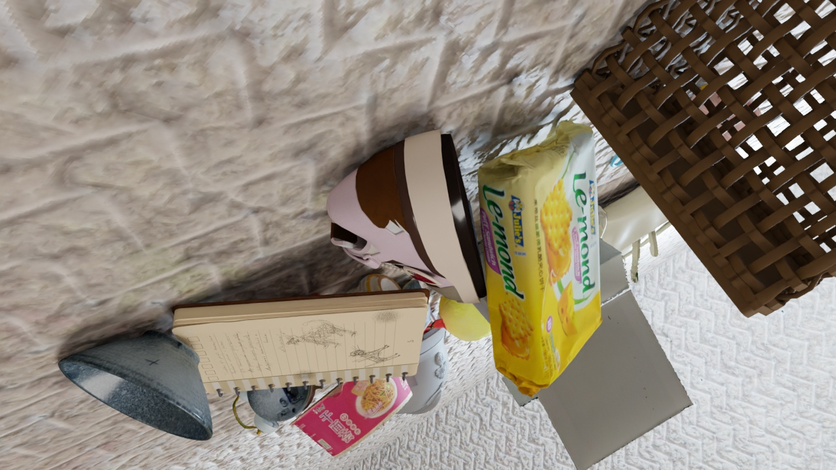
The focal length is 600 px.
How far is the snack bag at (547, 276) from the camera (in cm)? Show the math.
Edges: (535, 144), (545, 388)
True size across the line of sight ≈ 23.8 cm
Apparent size = sqrt((545 - 535)^2 + (388 - 144)^2) = 244 px
Distance from the camera = focal length * true size / apparent size = 600 * 23.8 / 244 = 58.5 cm
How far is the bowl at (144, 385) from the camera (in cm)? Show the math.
Edges: (58, 363), (212, 431)
True size across the line of sight ≈ 14.6 cm
Apparent size = sqrt((212 - 58)^2 + (431 - 363)^2) = 168 px
Distance from the camera = focal length * true size / apparent size = 600 * 14.6 / 168 = 52.1 cm
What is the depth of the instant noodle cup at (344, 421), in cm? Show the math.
Edges: (317, 443), (401, 377)
True size across the line of sight ≈ 14.8 cm
Apparent size = sqrt((401 - 317)^2 + (443 - 377)^2) = 107 px
Distance from the camera = focal length * true size / apparent size = 600 * 14.8 / 107 = 83.0 cm
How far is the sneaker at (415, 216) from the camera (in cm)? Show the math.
Edges: (438, 131), (439, 293)
True size across the line of sight ≈ 15.3 cm
Apparent size = sqrt((439 - 438)^2 + (293 - 131)^2) = 162 px
Distance from the camera = focal length * true size / apparent size = 600 * 15.3 / 162 = 56.7 cm
